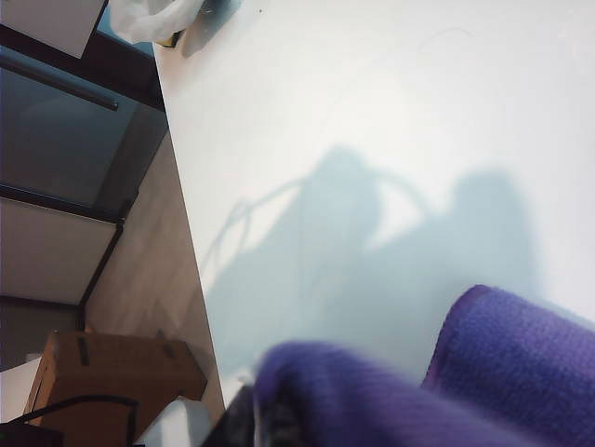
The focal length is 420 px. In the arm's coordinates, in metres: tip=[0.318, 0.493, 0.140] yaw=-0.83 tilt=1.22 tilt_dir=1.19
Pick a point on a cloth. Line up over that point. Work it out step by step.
Cloth: pixel (511, 358)
Spot straight below the gripper: (485, 408)
Offset right in the picture ~ 0.021 m
Offset up in the picture ~ 0.013 m
Picture right, in the arm's axes = (cos(yaw), sin(yaw)) = (cos(-0.83), sin(-0.83)) = (0.675, -0.738)
Picture up, in the arm's axes = (-sin(yaw), cos(yaw)) = (0.738, 0.675)
Move = offset right * picture right + offset up * picture up = 0.021 * (0.675, -0.738) + 0.013 * (0.738, 0.675) = (0.024, -0.007) m
Goal = tip + move = (0.318, 0.493) + (0.024, -0.007) = (0.342, 0.486) m
Distance to move = sqrt(0.024**2 + (-0.007)**2) = 0.025 m
Lined up before the move (within 0.02 m)? 0.025 >= 0.02, so no
